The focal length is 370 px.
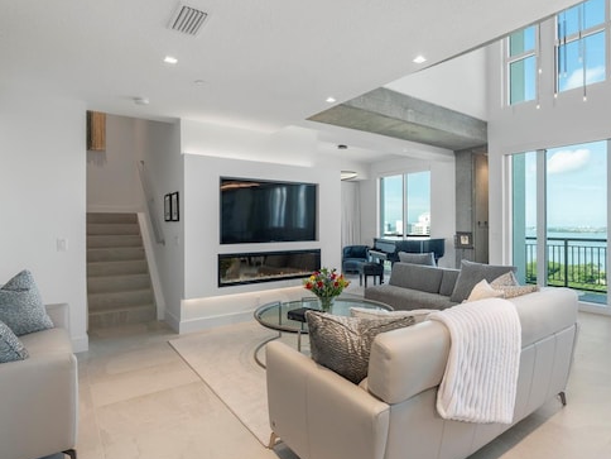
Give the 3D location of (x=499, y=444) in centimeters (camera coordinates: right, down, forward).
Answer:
(110, 122, 201)

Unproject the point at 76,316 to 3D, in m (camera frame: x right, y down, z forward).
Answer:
(-2.31, 0.89, 4.02)

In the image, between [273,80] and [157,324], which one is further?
[157,324]

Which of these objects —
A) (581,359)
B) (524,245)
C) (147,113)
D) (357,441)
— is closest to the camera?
(357,441)

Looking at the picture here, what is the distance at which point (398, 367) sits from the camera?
1.36m

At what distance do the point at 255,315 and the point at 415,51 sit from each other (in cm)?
256

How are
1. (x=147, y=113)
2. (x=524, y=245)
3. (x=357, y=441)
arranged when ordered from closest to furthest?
(x=357, y=441) < (x=147, y=113) < (x=524, y=245)

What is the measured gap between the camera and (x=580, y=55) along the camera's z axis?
15.0ft

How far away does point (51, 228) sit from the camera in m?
3.93

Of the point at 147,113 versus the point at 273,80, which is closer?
the point at 273,80

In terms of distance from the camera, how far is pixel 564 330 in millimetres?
2181

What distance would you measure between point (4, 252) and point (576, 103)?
716cm

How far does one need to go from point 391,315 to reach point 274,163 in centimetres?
354

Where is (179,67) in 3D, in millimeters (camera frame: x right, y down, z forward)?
(-988, -1290, 3059)

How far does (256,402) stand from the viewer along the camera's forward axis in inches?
104

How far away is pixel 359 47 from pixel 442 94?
3447 mm

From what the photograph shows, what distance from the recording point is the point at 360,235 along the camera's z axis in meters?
10.0

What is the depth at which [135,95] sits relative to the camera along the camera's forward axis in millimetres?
3750

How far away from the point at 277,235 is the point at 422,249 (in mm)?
3644

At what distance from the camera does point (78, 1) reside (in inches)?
85.3

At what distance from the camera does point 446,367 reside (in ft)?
4.92

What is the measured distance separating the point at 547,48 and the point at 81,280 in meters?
7.05

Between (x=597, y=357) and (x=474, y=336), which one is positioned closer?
(x=474, y=336)
